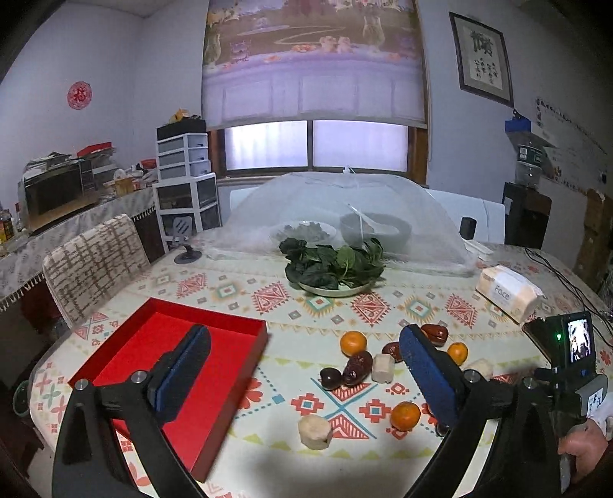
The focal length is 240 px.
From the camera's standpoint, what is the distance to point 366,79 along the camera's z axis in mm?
1111

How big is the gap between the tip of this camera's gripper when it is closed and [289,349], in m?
0.21

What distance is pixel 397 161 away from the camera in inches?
57.32

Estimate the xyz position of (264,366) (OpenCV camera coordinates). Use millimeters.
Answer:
(-55, 146, 290)

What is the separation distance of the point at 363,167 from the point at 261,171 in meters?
0.74

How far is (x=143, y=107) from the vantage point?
1.38 m

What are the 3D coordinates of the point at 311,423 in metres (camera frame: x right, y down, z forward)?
(0.006, 0.163, 0.191)

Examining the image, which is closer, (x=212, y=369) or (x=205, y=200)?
(x=212, y=369)

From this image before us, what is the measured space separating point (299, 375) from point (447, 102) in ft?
5.43

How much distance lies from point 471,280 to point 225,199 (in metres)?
1.65

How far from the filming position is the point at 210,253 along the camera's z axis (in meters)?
0.60

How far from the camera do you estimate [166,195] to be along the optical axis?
1416mm

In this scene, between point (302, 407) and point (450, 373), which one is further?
point (302, 407)

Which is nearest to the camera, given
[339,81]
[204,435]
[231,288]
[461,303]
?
[204,435]

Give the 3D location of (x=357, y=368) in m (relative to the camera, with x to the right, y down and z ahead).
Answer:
(0.060, 0.127, 0.247)

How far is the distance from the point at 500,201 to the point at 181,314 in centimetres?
191.4

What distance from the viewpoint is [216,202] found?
158.4 centimetres

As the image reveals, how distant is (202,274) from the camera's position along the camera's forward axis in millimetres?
528

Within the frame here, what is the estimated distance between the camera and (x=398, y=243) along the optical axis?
512 millimetres

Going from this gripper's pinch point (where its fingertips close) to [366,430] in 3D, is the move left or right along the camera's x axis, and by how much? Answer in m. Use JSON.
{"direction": "right", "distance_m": 0.065}

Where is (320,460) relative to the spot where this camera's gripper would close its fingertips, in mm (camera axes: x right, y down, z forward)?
(15, 166, 39)

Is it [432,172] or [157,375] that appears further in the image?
[432,172]

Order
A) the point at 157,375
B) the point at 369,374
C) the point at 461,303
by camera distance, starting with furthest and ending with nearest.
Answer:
1. the point at 461,303
2. the point at 369,374
3. the point at 157,375

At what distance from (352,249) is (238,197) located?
30.33 inches

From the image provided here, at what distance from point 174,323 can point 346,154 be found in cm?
150.7

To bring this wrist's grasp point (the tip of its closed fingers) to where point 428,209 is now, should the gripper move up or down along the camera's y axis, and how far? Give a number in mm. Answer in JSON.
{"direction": "up", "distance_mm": 154}

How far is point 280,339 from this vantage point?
1.102ft
